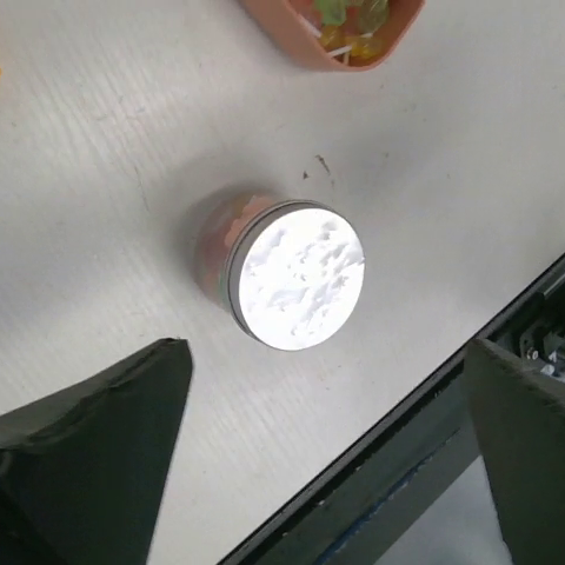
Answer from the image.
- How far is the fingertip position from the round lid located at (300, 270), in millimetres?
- roughly 131 mm
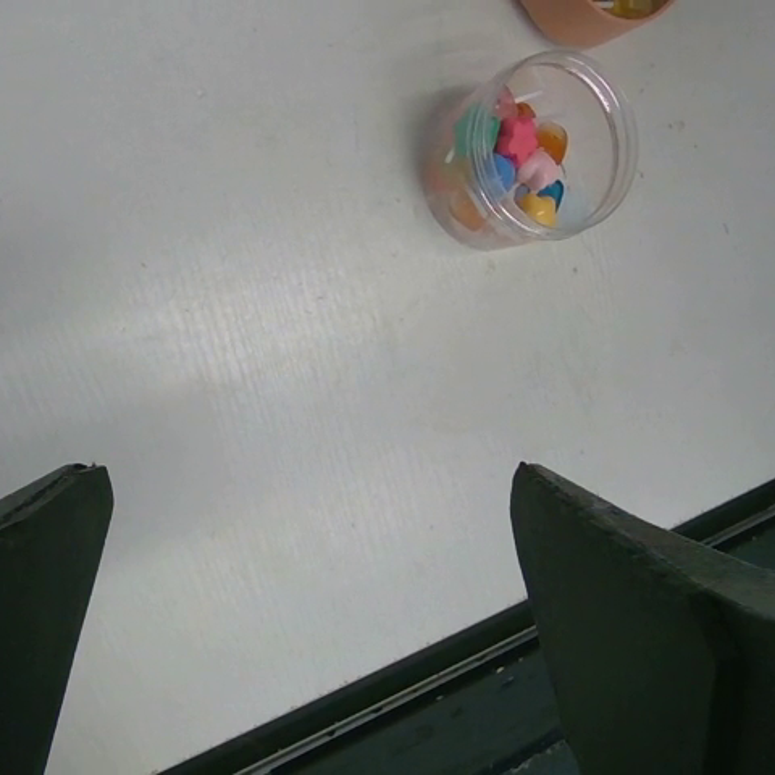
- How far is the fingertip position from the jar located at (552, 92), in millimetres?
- roughly 285 mm
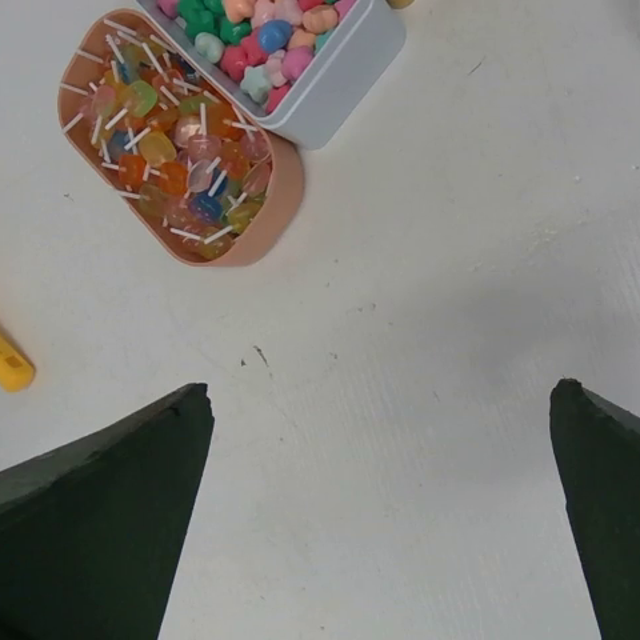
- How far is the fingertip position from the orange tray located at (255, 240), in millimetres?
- roughly 239 mm
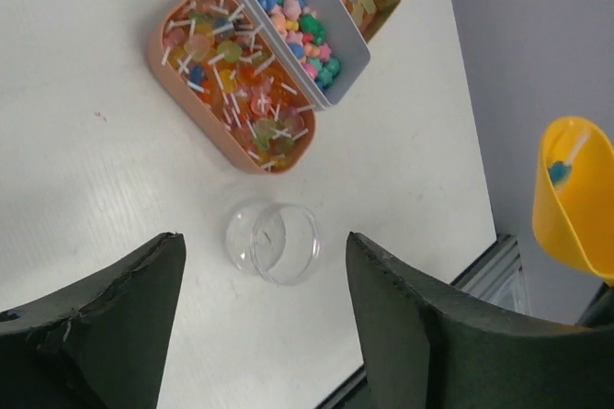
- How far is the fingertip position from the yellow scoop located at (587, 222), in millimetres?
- roughly 226 mm
